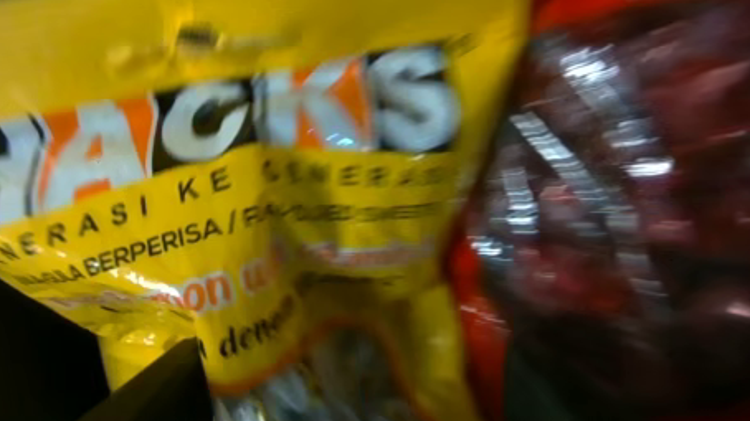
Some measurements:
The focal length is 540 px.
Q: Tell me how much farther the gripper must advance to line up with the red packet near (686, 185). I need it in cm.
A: 1.5
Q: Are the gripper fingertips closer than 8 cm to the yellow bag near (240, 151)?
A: yes
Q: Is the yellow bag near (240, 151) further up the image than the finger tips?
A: yes
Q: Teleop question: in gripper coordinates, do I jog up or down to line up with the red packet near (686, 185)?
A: up
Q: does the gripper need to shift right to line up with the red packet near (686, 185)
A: yes
